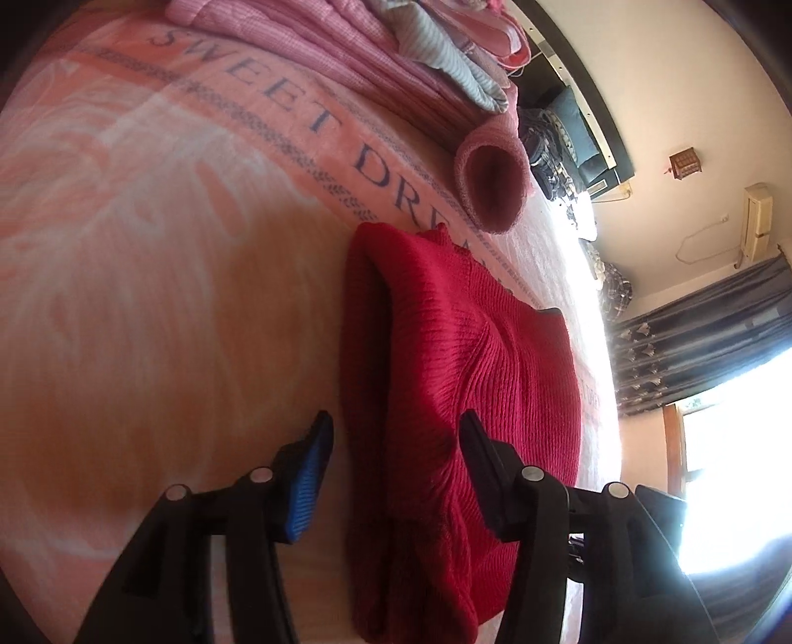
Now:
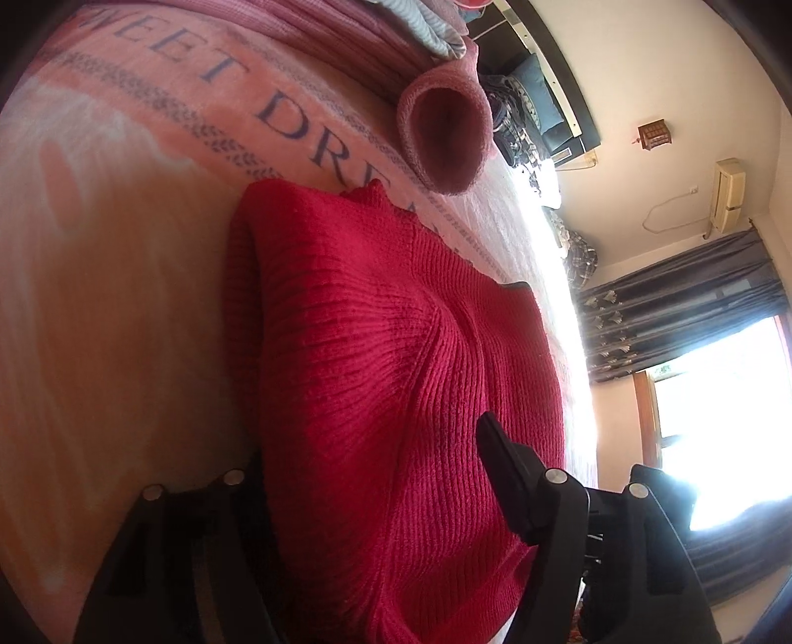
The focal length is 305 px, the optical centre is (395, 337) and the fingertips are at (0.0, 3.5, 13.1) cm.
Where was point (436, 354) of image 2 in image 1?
[487, 354]
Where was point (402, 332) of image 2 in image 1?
[464, 335]
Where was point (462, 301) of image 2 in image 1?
[504, 321]
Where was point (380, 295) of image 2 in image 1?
[453, 309]
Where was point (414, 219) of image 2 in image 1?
[469, 255]
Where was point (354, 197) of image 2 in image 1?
[429, 238]
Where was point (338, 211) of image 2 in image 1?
[424, 249]
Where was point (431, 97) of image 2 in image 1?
[481, 152]
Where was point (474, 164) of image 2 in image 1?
[515, 209]
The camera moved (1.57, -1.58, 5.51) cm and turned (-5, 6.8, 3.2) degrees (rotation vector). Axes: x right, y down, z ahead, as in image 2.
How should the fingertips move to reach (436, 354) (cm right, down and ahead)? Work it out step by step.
In image 1: (487, 354)
Lens distortion: small
With the camera's turn undone = (487, 354) rotated by (5, -6.8, -3.2) degrees = (449, 323)
Parallax in y = 323 - 354 = -31 px
Pixels from centre = 323 - 337 = -14 px
Depth = (focal length * move down - pixels from centre * move ahead) / parallax = (305 * (-1.58) - (-14) * 5.51) / (-31) = (-481.9 - (-77.14)) / (-31) = -404.76 / (-31) = 13.1 cm
Right of the camera = (x - centre x) * depth / focal length = (436 - 395) * 13.1 / 305 = 1.8 cm
Down from the camera = (y - centre y) * depth / focal length = (354 - 337) * 13.1 / 305 = 0.7 cm
Offset = (right, down, depth) - fingertips = (1.8, 0.7, 13.1) - (0.0, 3.5, 13.1) = (1.8, -2.8, 0.0) cm
If I closed now, would that point be between the fingertips? no
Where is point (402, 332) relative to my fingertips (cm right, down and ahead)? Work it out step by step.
In image 1: (464, 335)
Lens distortion: small
With the camera's turn undone = (464, 335) rotated by (5, -6.8, -3.2) degrees = (426, 306)
Parallax in y = 306 - 332 = -26 px
Pixels from centre = 306 - 337 = -31 px
Depth = (focal length * move down - pixels from centre * move ahead) / parallax = (305 * (-1.58) - (-31) * 5.51) / (-26) = (-481.9 - (-170.81)) / (-26) = -311.09 / (-26) = 12.0 cm
Right of the camera = (x - centre x) * depth / focal length = (402 - 395) * 12.0 / 305 = 0.3 cm
Down from the camera = (y - centre y) * depth / focal length = (332 - 337) * 12.0 / 305 = -0.2 cm
Offset = (right, down, depth) - fingertips = (0.3, -0.2, 12.0) - (0.0, 3.5, 13.1) = (0.3, -3.7, -1.1) cm
If I closed now, would that point be between the fingertips? no
